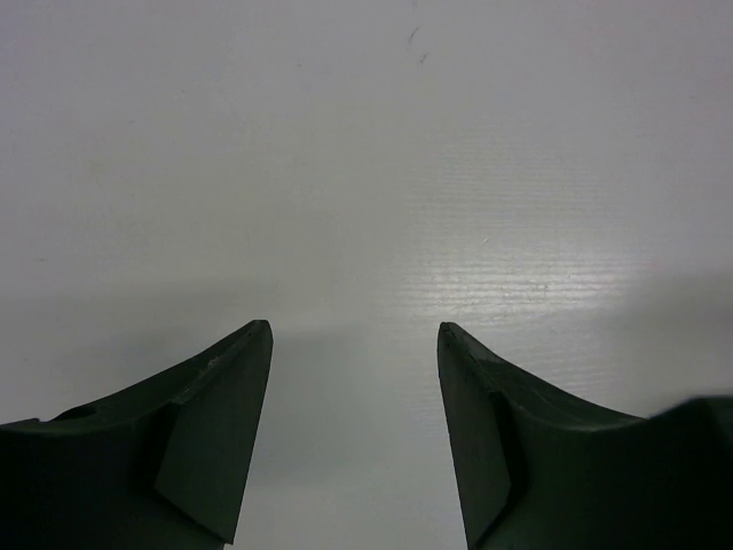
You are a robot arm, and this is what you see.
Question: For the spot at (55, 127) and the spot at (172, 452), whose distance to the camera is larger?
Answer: the spot at (55, 127)

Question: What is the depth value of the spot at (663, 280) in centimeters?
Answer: 26.4 centimetres

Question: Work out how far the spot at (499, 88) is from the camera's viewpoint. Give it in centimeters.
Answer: 27.0 centimetres

